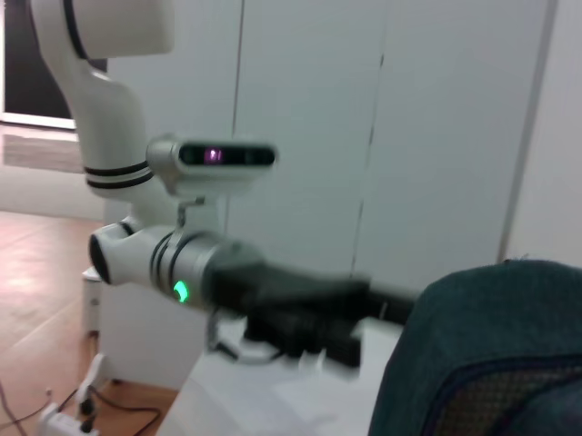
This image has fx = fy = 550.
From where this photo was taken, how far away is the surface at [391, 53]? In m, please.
about 1.18 m

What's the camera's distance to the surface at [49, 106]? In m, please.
about 4.42 m

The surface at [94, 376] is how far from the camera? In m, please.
about 1.97 m

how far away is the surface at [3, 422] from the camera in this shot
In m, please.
about 1.82 m

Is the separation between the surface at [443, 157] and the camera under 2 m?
yes

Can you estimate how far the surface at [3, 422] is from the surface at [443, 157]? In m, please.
about 1.63 m

